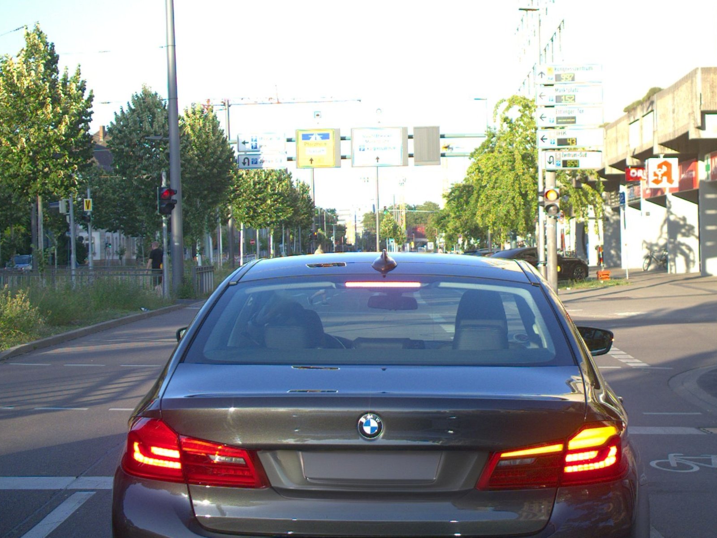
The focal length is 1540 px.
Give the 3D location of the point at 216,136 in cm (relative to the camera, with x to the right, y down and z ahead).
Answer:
(-572, -529, 6200)

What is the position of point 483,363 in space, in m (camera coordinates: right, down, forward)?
(0.42, 0.32, 5.15)

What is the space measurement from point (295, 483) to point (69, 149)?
3055 centimetres

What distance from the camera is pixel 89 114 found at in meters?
34.3

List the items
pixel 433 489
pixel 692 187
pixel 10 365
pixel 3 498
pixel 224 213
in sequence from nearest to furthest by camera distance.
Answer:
pixel 433 489 → pixel 3 498 → pixel 10 365 → pixel 692 187 → pixel 224 213

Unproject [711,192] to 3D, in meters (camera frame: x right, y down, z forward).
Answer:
(14.31, -3.08, 62.27)

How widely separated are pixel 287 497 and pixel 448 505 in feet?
1.61

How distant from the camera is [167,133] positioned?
168 feet

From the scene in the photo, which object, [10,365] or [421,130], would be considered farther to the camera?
[421,130]

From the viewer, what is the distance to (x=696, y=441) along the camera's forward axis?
12.0 m

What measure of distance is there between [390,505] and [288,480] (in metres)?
0.34

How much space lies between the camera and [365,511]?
4.60 metres

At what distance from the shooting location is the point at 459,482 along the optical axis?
14.8ft

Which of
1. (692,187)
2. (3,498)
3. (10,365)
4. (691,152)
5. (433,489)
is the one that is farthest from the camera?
(692,187)

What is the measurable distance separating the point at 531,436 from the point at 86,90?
31315 millimetres

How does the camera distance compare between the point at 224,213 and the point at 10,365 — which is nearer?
the point at 10,365

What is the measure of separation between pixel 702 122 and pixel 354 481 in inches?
1821

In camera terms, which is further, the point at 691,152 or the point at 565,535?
the point at 691,152

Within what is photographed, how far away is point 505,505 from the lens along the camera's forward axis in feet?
14.9

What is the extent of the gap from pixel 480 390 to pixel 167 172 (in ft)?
155

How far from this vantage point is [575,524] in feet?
14.9

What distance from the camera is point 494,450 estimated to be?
450 cm

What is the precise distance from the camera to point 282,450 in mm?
4592
